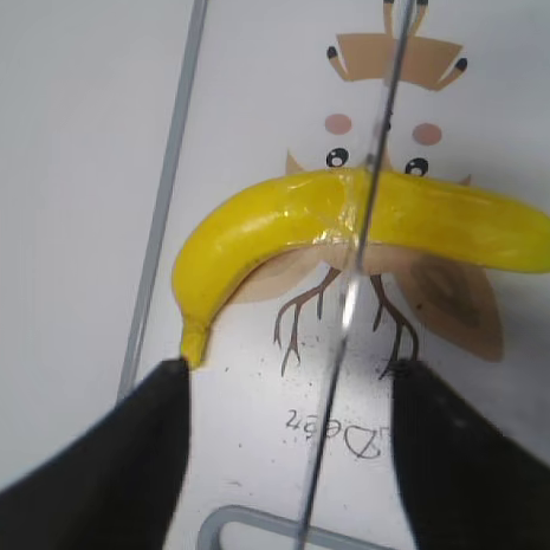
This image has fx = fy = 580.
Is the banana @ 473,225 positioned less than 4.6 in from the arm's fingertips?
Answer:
no
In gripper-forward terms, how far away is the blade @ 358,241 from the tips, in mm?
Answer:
About 138 mm.
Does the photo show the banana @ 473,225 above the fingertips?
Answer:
Yes.
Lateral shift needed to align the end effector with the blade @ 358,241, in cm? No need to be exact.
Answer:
Estimate: 3 cm right.
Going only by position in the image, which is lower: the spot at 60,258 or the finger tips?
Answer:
In the image, the finger tips appear lower than the spot at 60,258.
